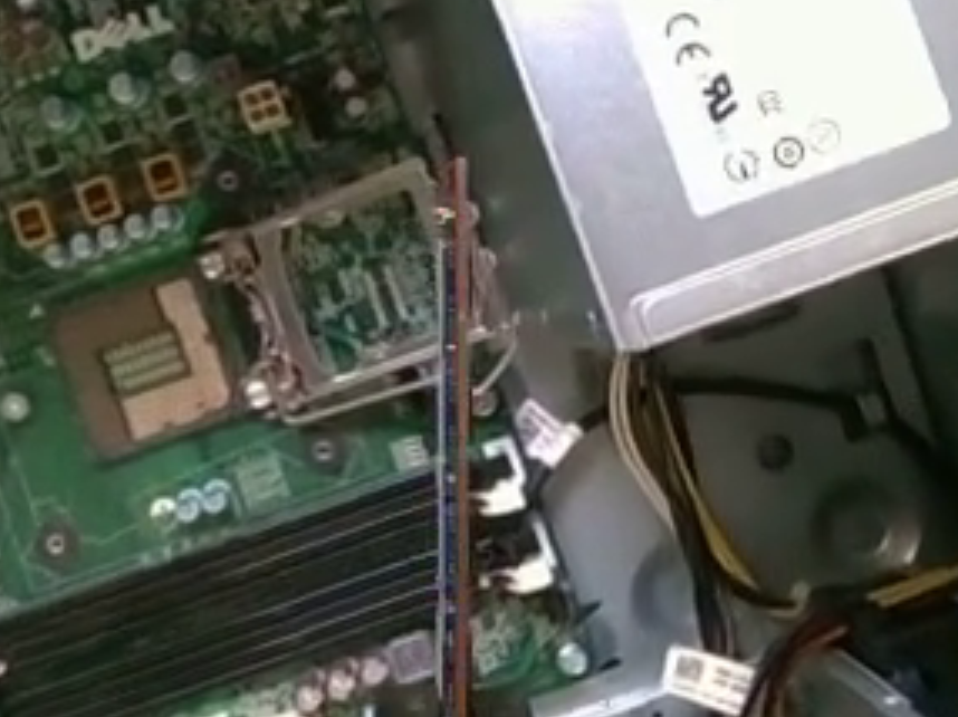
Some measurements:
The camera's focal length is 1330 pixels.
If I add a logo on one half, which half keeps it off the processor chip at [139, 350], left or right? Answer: Right
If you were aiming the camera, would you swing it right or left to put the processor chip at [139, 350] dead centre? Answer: Left
